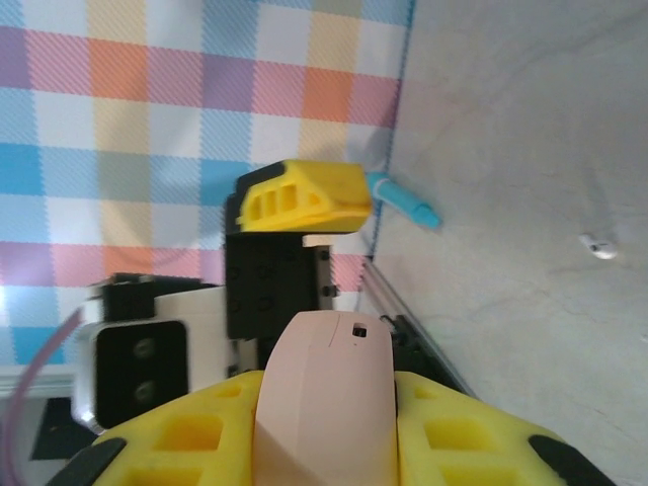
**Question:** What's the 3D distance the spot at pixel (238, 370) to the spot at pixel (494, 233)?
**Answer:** about 0.32 m

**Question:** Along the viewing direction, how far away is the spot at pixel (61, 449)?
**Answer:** about 0.81 m

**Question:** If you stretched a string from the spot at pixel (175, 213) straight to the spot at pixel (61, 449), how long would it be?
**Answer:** about 0.55 m

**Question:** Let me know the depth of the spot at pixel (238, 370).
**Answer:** about 0.21 m

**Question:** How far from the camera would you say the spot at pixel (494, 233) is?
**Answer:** about 0.42 m

